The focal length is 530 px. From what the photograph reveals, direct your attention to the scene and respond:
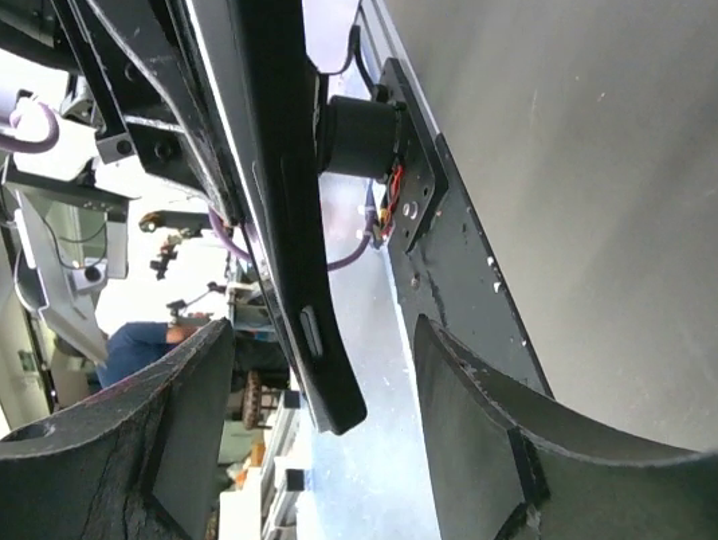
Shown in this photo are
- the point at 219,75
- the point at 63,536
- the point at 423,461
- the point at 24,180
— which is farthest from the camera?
the point at 24,180

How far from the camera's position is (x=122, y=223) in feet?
2.615

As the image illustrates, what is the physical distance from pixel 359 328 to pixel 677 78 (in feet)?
1.243

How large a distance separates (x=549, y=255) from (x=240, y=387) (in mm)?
2837

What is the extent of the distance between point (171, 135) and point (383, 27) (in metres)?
0.412

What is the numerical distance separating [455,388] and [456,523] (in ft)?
0.084

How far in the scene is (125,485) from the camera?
6.9 cm

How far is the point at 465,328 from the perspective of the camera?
313 millimetres

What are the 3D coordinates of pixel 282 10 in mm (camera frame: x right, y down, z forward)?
(-11, -39, 77)

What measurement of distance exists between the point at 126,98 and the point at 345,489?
17.08 inches

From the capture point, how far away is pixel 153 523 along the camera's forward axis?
3.18 inches

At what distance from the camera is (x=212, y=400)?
0.119 m

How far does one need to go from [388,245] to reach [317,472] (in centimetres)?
32.6

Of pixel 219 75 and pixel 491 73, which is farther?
pixel 491 73

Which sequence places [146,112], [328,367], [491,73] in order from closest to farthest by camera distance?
1. [328,367]
2. [146,112]
3. [491,73]

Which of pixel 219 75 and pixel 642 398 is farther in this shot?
pixel 642 398

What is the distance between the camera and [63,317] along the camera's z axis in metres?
0.670

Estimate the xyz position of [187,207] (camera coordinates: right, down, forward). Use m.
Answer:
(-0.462, -0.168, 1.394)

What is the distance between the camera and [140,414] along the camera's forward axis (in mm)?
81

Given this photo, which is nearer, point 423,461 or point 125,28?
point 125,28

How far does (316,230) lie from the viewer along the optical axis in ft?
0.351

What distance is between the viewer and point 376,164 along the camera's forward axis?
42.1 cm

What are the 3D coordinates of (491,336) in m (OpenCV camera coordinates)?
(0.071, 0.035, 0.284)
